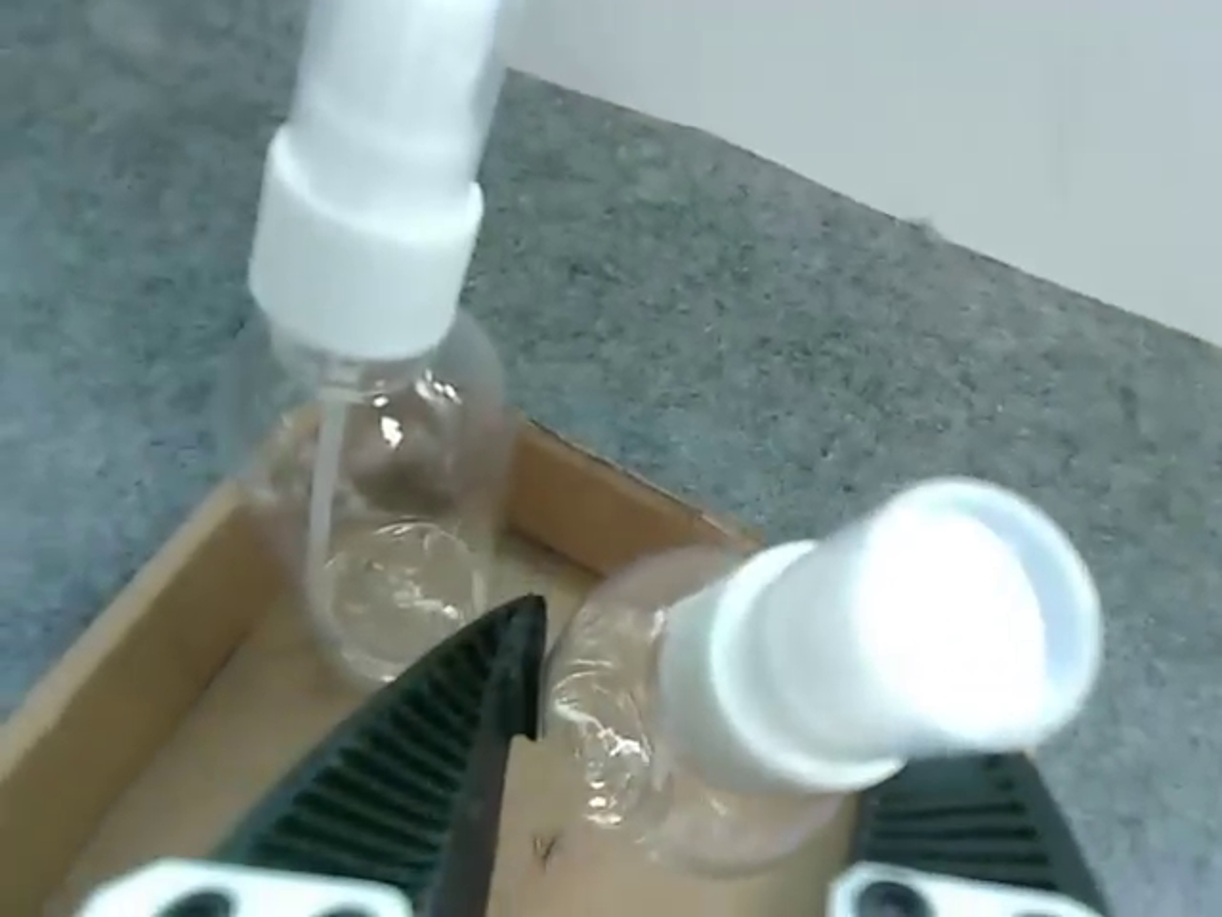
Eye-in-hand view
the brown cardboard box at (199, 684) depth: 17 cm
